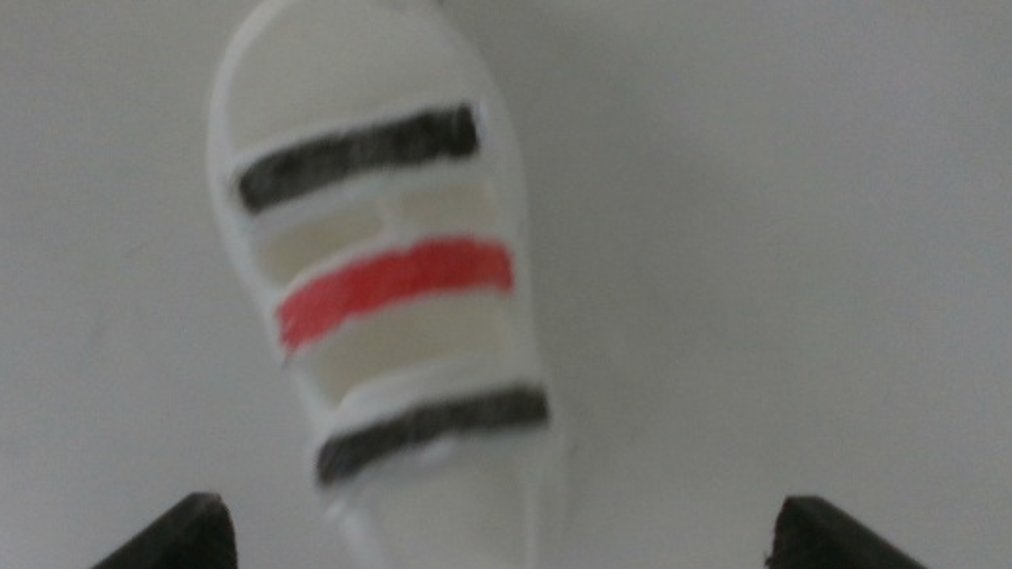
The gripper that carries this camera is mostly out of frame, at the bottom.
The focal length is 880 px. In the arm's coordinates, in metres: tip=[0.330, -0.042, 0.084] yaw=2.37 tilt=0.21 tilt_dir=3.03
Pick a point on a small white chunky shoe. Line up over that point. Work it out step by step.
Small white chunky shoe: pixel (366, 171)
Spot straight below the gripper: (463, 484)
Offset right in the image ≈ -0.014 m
Offset up in the image ≈ 0.052 m
Image right, in the arm's axes = (cos(yaw), sin(yaw)) = (cos(2.37), sin(2.37)) = (-0.717, 0.697)
Image up, in the arm's axes = (-sin(yaw), cos(yaw)) = (-0.697, -0.717)
Move = offset right · image right + offset up · image up = -0.014 · (-0.717, 0.697) + 0.052 · (-0.697, -0.717) = (-0.026, -0.047) m
Target = tip + move = (0.330, -0.042) + (-0.026, -0.047) = (0.304, -0.089) m
Distance to move = √((-0.026)² + (-0.047)²) = 0.054 m
Lined up before the move (within 0.02 m)? 0.054 ≥ 0.02, so no
